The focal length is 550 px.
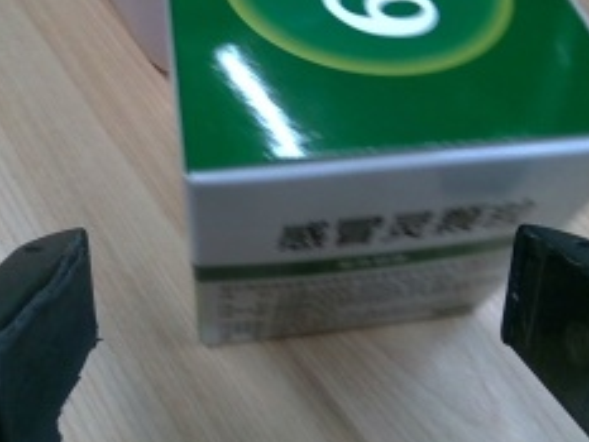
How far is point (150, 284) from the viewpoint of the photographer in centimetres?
14.6

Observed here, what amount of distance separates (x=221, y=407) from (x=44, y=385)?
0.226ft

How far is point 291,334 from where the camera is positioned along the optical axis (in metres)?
0.143

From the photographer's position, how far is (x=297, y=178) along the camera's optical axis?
86 millimetres

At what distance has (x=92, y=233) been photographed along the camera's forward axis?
15.1 cm

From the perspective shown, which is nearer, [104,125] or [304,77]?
[304,77]

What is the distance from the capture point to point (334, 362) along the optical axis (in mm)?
142

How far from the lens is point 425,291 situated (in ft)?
0.443

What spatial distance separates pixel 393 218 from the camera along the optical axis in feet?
0.334

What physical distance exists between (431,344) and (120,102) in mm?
121

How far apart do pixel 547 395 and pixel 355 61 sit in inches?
3.99

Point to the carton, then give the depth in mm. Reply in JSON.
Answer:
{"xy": [400, 104], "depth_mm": 93}

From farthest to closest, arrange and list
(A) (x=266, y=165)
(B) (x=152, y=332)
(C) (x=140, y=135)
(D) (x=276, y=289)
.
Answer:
(C) (x=140, y=135)
(B) (x=152, y=332)
(D) (x=276, y=289)
(A) (x=266, y=165)

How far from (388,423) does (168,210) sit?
8.2cm

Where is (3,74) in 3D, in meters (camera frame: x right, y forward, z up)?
(-0.098, 0.177, 0.049)

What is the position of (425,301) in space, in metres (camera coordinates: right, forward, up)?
(0.032, 0.140, -0.020)

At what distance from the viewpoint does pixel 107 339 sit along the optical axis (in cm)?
13.7

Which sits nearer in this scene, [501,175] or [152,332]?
[501,175]
